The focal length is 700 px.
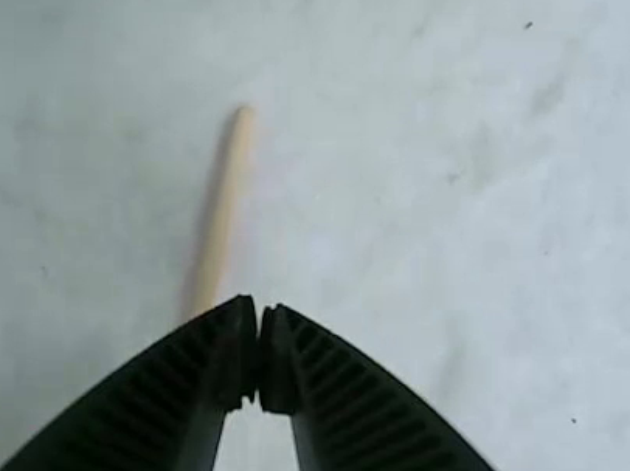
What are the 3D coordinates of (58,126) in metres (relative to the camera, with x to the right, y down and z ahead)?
(-0.067, -0.029, 0.182)

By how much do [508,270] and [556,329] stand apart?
0.063 ft

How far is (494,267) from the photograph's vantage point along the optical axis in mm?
186

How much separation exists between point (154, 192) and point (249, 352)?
0.07 metres

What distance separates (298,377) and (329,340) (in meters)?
0.01

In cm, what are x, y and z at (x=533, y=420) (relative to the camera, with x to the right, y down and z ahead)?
(5.5, 4.7, 18.1)

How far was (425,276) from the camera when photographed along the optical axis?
185 millimetres

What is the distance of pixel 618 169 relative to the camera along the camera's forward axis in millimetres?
193

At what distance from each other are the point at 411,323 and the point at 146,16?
108 mm

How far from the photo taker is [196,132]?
0.608ft

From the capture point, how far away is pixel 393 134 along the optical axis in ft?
0.62

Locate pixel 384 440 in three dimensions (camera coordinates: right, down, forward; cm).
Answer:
(0.9, 2.8, 9.6)

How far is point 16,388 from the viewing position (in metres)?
0.17

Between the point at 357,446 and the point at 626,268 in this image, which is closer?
the point at 357,446

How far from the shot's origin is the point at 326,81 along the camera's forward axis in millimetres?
190

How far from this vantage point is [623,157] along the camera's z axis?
194 mm

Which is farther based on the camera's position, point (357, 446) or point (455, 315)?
point (455, 315)

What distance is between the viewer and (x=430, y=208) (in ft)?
0.61

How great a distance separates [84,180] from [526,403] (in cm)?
12.7

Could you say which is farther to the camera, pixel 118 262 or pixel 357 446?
pixel 118 262

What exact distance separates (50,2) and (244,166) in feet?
0.23
